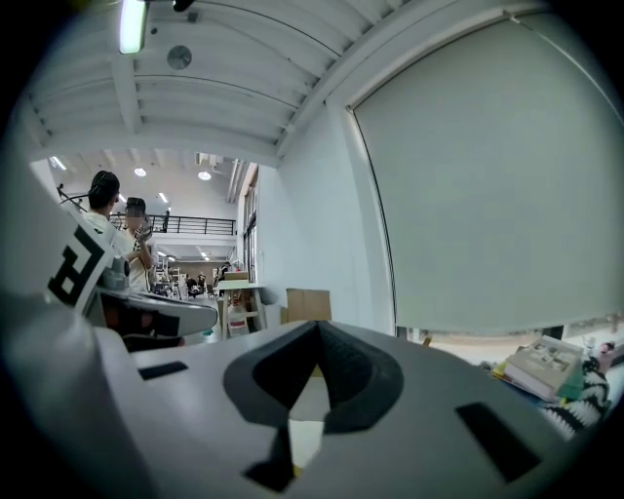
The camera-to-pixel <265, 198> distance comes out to two hundred twenty-seven centimetres.
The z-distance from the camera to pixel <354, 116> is one hundred three centimetres.
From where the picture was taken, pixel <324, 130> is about one hundred seven centimetres away.
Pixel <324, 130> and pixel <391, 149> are sixty-three centimetres apart.
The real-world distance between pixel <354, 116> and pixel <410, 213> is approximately one hundred four centimetres.
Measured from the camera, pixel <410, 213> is seventy-two centimetres away.
